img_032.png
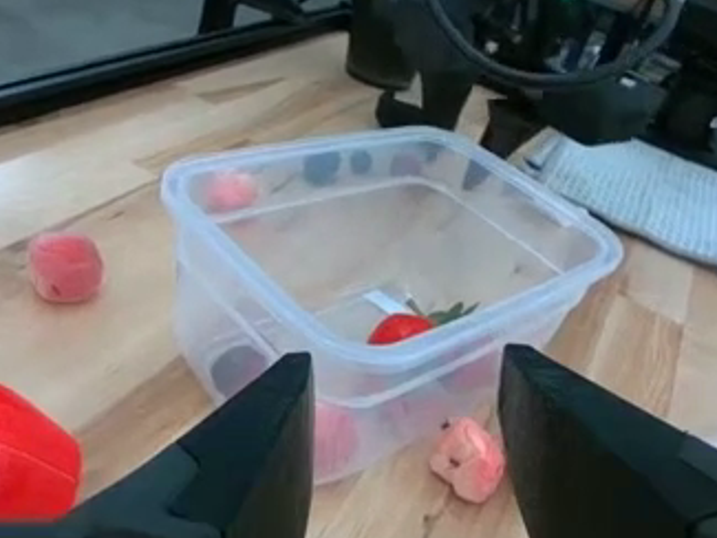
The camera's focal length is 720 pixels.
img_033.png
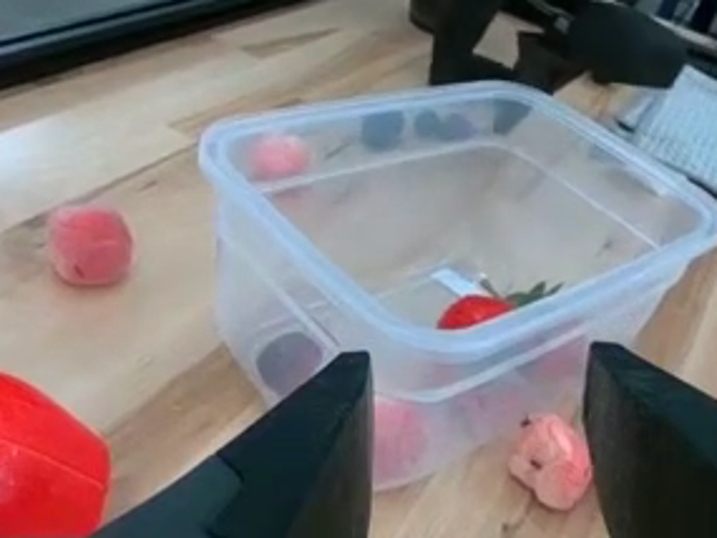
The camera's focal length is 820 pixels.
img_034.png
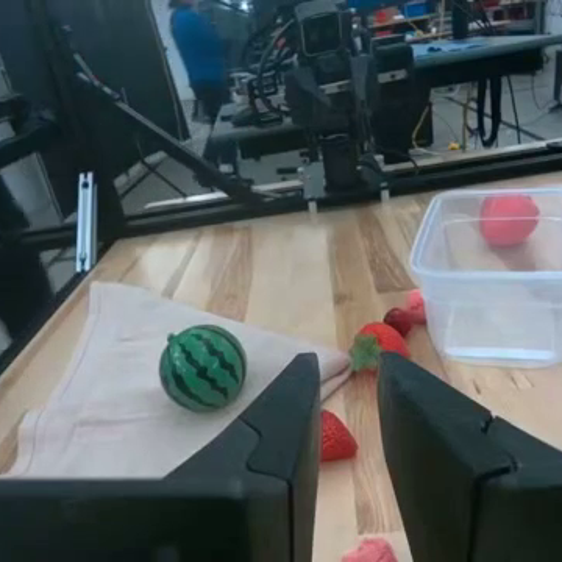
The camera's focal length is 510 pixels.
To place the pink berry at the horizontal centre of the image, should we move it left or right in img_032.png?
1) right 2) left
1) right
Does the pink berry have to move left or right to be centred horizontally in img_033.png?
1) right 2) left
1) right
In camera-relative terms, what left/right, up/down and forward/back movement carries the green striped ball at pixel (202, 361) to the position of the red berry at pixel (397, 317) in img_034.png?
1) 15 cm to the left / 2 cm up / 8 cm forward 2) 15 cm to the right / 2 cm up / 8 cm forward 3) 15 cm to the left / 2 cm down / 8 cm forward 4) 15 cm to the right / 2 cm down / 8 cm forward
2) 15 cm to the right / 2 cm up / 8 cm forward
